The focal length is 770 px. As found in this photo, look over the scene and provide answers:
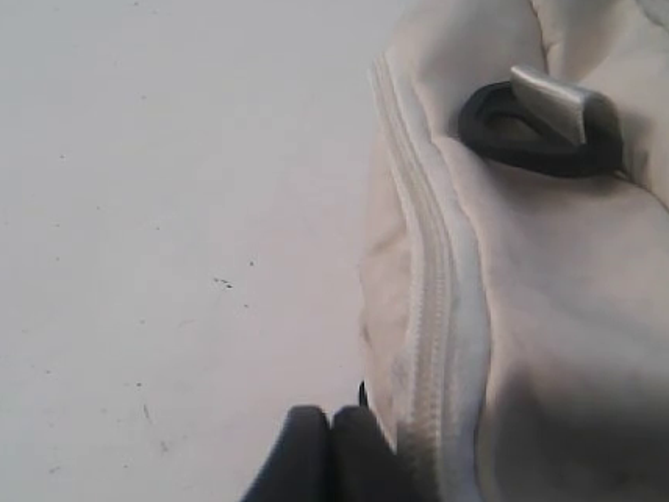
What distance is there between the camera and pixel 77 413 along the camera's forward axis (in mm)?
276

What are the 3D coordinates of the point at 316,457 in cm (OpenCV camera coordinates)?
(-0.2, 2.6, 9.7)

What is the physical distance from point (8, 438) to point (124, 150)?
0.579ft

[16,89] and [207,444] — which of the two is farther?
[16,89]

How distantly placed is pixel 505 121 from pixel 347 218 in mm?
164

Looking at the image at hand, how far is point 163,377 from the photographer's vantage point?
290mm

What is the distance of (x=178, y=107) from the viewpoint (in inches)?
16.95

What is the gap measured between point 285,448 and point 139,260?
252 mm

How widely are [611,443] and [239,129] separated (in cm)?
32.2

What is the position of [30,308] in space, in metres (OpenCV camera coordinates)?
(-0.124, 0.024, 0.313)

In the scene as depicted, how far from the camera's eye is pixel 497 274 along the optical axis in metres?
0.144

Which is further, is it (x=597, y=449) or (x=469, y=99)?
(x=469, y=99)

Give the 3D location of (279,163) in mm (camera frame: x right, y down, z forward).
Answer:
(-29, -45, 398)

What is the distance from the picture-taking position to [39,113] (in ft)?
1.375

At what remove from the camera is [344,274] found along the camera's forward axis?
0.339 meters

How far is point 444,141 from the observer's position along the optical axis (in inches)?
7.48

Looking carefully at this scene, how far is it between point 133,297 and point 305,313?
0.238 ft

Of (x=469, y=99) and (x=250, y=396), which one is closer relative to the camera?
(x=469, y=99)

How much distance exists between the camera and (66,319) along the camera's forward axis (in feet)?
1.017

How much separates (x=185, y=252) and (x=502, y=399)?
0.241 metres

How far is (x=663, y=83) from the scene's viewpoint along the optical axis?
0.654 feet

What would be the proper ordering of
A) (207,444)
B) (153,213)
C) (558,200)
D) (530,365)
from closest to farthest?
(530,365)
(558,200)
(207,444)
(153,213)

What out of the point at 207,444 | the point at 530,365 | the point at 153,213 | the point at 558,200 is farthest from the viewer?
the point at 153,213
